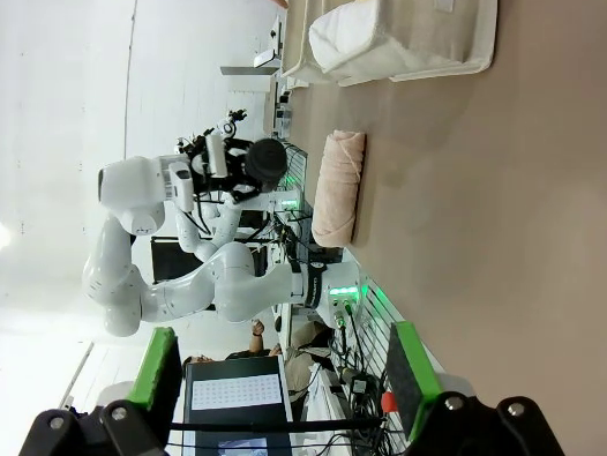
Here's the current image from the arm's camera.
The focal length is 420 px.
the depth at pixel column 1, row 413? 249.9 cm
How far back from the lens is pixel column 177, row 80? 462.5 cm
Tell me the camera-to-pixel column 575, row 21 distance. 24.7 cm
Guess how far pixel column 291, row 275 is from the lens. 112.4 cm
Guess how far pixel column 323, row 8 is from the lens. 57.3 cm
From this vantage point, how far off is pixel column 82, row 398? 298.4 cm
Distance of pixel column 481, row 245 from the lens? 38.7 cm
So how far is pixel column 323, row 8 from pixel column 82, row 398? 353.3 cm
